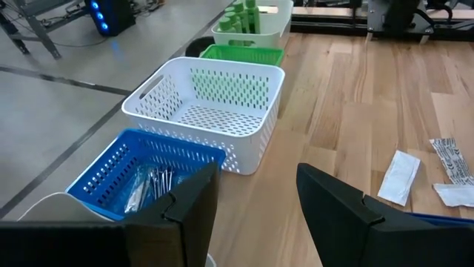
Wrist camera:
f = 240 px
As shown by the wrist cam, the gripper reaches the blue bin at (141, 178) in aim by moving down.
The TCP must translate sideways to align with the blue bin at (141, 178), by 0.144 m left.
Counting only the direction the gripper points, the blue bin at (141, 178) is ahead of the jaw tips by 0.192 m.
